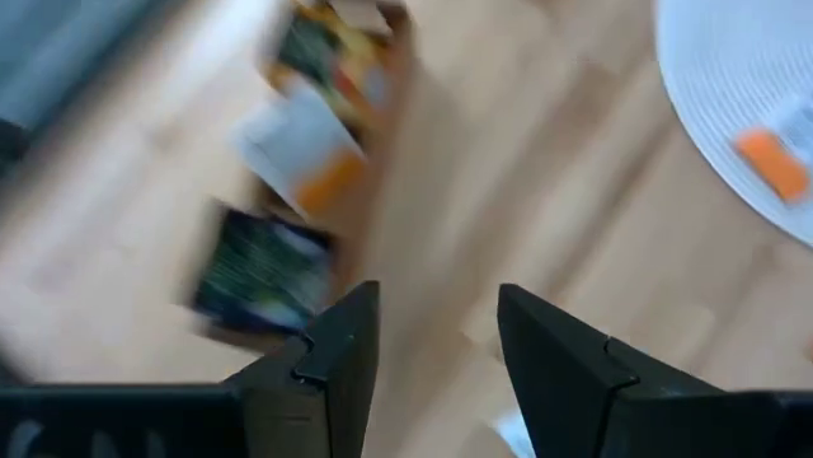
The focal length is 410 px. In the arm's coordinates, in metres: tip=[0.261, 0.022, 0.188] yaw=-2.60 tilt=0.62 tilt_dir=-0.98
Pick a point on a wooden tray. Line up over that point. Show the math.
Wooden tray: at (379, 143)
Where the gripper would land: (435, 332)
Gap right in the picture ≈ -0.041 m
Gap up in the picture ≈ 0.140 m
Picture right, in the arm's axes = (cos(yaw), sin(yaw)) = (cos(-2.60), sin(-2.60)) = (-0.857, -0.516)
Picture up, in the arm's axes = (-sin(yaw), cos(yaw)) = (0.516, -0.857)
Move = gap right × picture right + gap up × picture up = -0.041 × (-0.857, -0.516) + 0.140 × (0.516, -0.857) = (0.107, -0.099) m
New position = tip + move = (0.261, 0.022) + (0.107, -0.099) = (0.368, -0.077) m
Length of the move = √(0.107² + (-0.099)²) = 0.146 m
Already lined up (within 0.02 m)? 0.146 ≥ 0.02, so no
